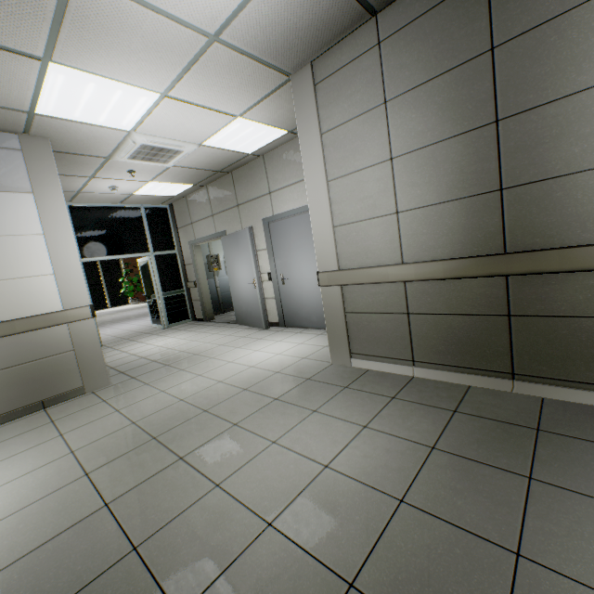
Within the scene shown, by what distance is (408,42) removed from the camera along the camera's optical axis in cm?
245

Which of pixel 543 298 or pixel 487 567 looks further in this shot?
pixel 543 298

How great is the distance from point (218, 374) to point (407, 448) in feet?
8.60

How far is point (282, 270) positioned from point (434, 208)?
348cm

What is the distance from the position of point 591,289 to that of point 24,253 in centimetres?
551

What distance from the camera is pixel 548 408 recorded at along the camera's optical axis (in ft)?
7.07

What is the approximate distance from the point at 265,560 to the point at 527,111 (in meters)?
3.12

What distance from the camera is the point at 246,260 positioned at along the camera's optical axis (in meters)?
5.98

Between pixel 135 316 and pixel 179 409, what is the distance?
10.5 m

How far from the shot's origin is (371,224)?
9.80 ft

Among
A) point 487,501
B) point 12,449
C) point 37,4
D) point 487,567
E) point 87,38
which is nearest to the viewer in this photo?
point 487,567

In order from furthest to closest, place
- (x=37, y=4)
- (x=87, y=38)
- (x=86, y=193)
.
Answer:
(x=86, y=193) → (x=87, y=38) → (x=37, y=4)

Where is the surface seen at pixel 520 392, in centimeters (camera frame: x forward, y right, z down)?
(240, 181, 77)

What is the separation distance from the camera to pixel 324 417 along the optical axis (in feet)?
8.20

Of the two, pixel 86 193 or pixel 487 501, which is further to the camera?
pixel 86 193

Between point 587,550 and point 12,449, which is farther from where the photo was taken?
point 12,449

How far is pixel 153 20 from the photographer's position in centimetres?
227

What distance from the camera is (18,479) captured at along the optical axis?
2.29 metres

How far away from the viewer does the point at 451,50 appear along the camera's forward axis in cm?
227

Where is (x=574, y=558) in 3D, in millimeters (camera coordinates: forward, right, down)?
(1194, 1114, 1051)

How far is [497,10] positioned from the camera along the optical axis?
206 cm

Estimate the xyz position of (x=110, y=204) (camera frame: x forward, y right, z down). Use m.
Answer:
(7.13, -4.47, -2.22)

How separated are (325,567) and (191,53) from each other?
12.4 ft
